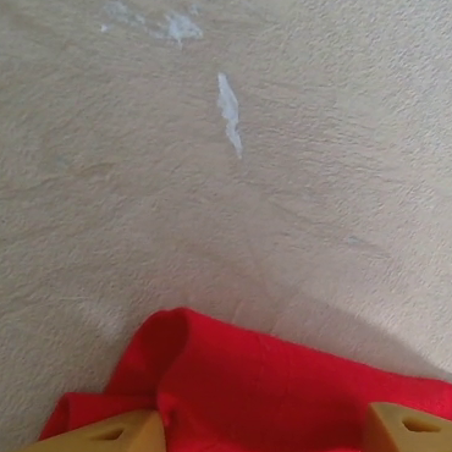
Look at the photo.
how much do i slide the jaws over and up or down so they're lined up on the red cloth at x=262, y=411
0.001 meters to the right, then 0.002 meters up
